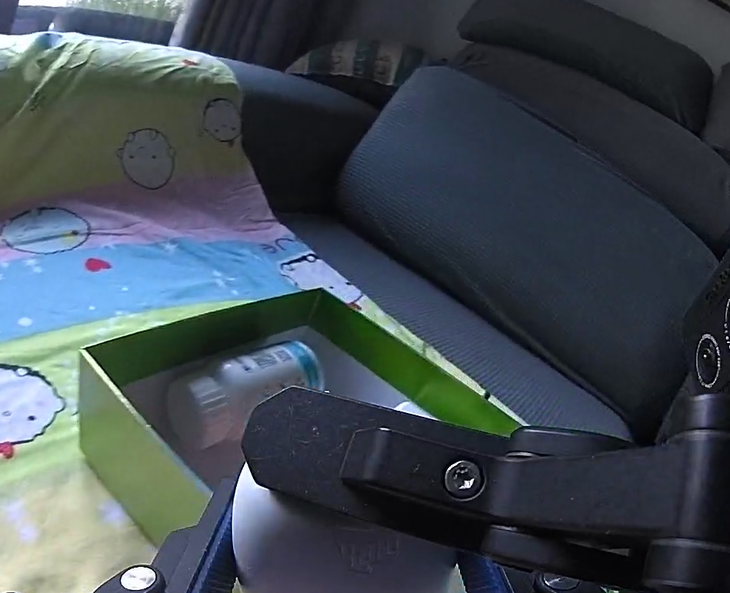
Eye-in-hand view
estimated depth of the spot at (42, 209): 43.6 centimetres
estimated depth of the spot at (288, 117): 73.9 centimetres
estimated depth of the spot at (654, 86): 76.9 centimetres
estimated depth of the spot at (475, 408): 31.2 centimetres
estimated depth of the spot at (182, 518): 17.3 centimetres
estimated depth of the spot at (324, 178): 82.4 centimetres
